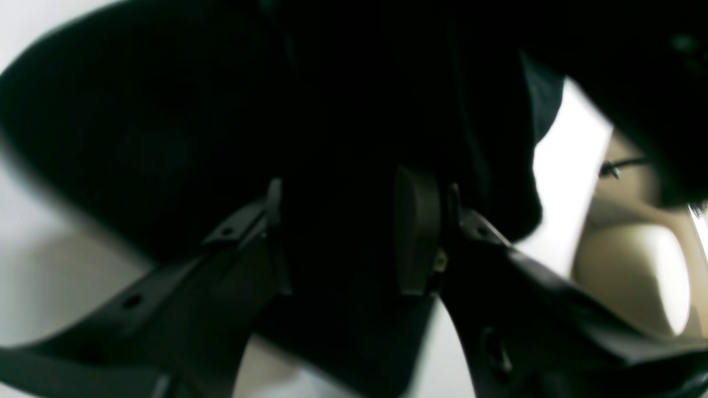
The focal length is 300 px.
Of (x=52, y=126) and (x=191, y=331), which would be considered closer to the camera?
(x=191, y=331)

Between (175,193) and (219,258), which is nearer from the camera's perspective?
(219,258)

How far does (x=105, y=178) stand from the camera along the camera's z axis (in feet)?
0.314

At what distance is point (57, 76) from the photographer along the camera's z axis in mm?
89

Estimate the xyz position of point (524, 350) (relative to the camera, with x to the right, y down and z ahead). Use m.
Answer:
(0.034, 0.031, 0.062)

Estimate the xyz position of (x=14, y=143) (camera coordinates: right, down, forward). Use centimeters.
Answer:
(-10.2, -1.7, 8.6)

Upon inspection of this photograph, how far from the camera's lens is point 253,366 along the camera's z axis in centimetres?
12.3

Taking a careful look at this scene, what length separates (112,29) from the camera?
96 millimetres

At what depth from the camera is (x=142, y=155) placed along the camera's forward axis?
100mm

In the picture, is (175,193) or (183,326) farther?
(175,193)

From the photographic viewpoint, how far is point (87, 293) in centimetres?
10.0

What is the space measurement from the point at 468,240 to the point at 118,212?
11.0cm

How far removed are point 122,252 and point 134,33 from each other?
7.3 cm

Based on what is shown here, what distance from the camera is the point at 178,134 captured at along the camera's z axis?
0.344 ft

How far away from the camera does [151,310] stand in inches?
2.11

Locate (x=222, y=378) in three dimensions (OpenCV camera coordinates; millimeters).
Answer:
(-35, 44, 75)

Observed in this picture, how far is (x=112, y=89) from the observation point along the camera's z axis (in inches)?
3.77

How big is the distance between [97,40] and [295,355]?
0.447 feet
